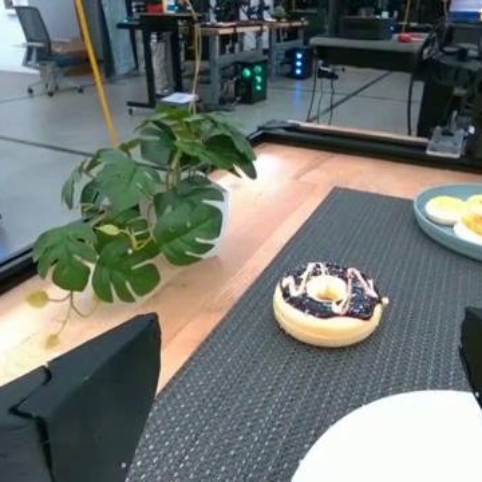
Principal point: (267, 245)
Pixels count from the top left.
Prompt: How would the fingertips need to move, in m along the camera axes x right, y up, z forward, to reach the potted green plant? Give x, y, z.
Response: (-0.104, 0.055, 0.240)

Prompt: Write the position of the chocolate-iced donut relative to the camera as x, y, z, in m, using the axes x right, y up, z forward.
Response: (0.046, -0.043, 0.317)

